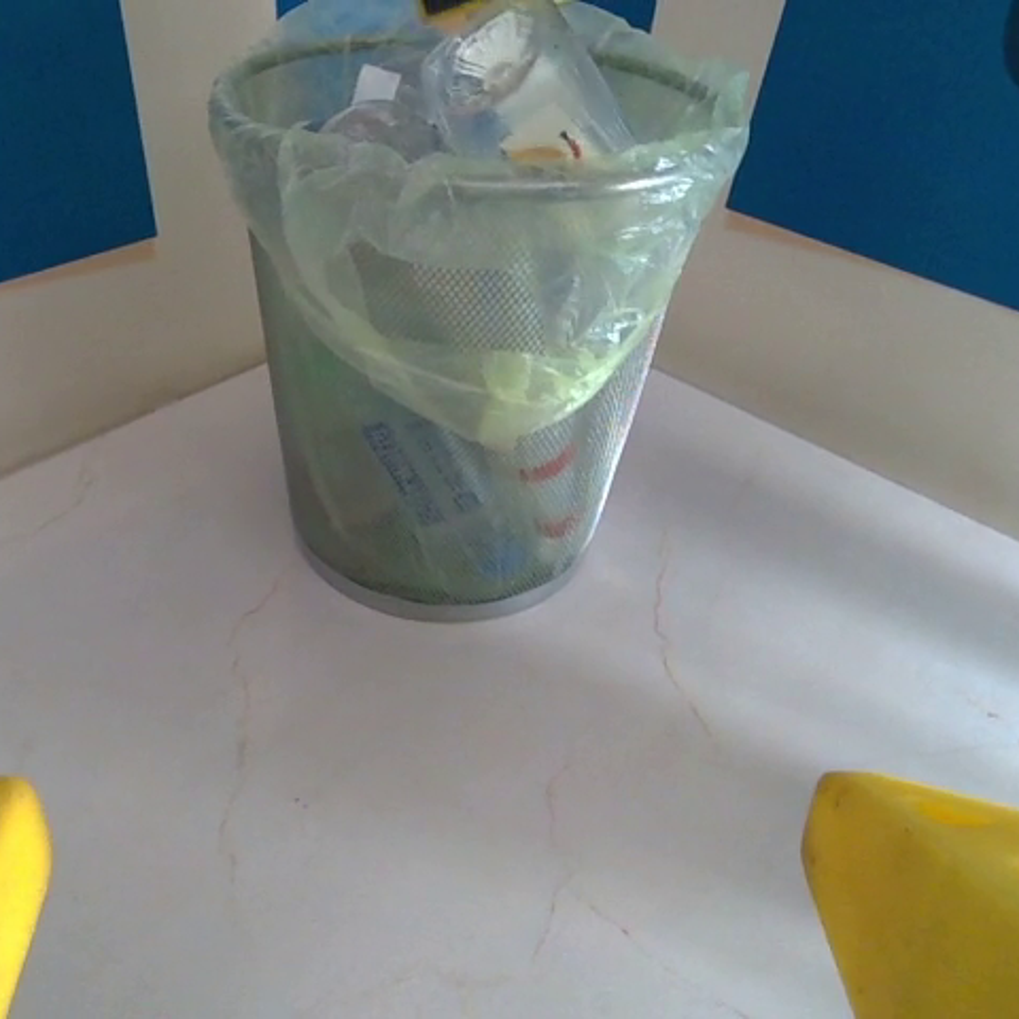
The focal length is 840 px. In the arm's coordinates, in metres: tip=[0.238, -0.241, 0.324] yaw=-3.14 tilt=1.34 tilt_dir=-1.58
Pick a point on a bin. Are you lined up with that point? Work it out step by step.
Bin: pixel (448, 404)
Going straight down, the gripper lands: below the picture
Gap right in the picture ≈ 0.018 m
Gap up in the picture ≈ 0.288 m
Picture right, in the arm's axes = (cos(yaw), sin(yaw)) = (cos(-3.14), sin(-3.14)) = (-1.000, -0.002)
Picture up, in the arm's axes = (-sin(yaw), cos(yaw)) = (0.002, -1.000)
Move = gap right * picture right + gap up * picture up = 0.018 * (-1.000, -0.002) + 0.288 * (0.002, -1.000) = (-0.017, -0.288) m
New position = tip + move = (0.238, -0.241) + (-0.017, -0.288) = (0.221, -0.529) m
Length of the move = sqrt((-0.017)^2 + (-0.288)^2) = 0.289 m
Lined up (within 0.02 m)? 0.289 >= 0.02, so no
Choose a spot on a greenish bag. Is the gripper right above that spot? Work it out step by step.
Greenish bag: pixel (453, 342)
Going straight down, the gripper lands: below the picture
Gap right in the picture ≈ 0.018 m
Gap up in the picture ≈ 0.289 m
Picture right, in the arm's axes = (cos(yaw), sin(yaw)) = (cos(-3.14), sin(-3.14)) = (-1.000, -0.002)
Picture up, in the arm's axes = (-sin(yaw), cos(yaw)) = (0.002, -1.000)
Move = gap right * picture right + gap up * picture up = 0.018 * (-1.000, -0.002) + 0.289 * (0.002, -1.000) = (-0.017, -0.289) m
New position = tip + move = (0.238, -0.241) + (-0.017, -0.289) = (0.221, -0.530) m
Length of the move = sqrt((-0.017)^2 + (-0.289)^2) = 0.289 m
Lined up (within 0.02 m)? 0.289 >= 0.02, so no
